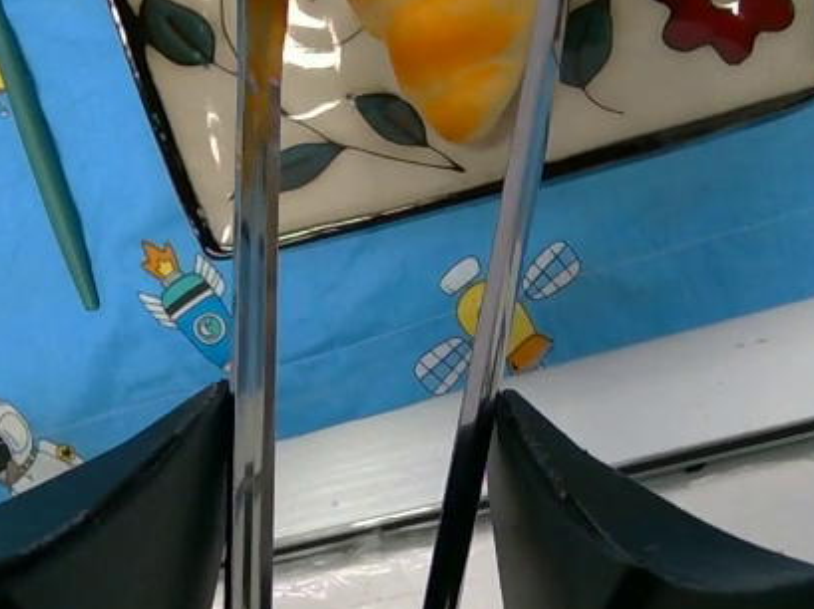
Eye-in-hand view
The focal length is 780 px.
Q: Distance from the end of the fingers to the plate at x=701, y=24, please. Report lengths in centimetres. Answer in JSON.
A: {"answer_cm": 17.5}
